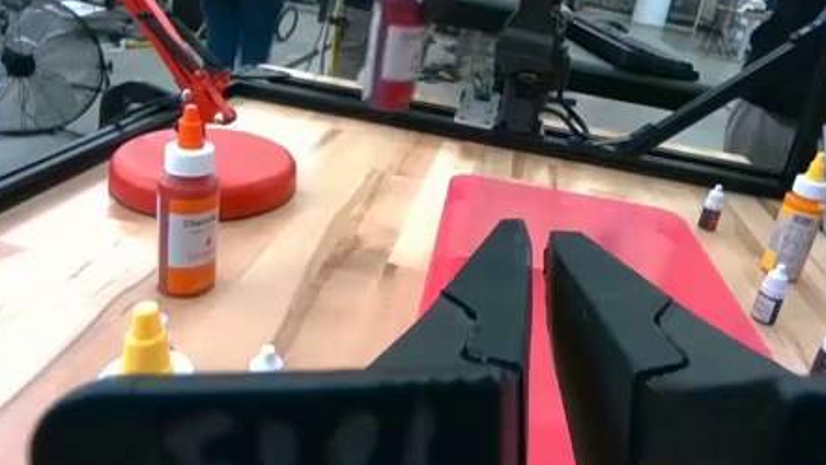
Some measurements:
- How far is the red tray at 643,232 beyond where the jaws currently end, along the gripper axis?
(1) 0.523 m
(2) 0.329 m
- (2) 0.329 m
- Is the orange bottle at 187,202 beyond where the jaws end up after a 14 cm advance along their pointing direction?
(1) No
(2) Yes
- (2) Yes
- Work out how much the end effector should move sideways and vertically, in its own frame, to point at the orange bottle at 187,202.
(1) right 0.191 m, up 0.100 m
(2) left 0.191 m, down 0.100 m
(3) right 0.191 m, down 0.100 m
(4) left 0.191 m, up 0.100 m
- (2) left 0.191 m, down 0.100 m
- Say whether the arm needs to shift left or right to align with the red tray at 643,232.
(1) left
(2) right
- (2) right
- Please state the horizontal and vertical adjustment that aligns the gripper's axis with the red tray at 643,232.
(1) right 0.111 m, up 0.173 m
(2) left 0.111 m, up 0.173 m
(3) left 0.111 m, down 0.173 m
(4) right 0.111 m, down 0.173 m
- (4) right 0.111 m, down 0.173 m
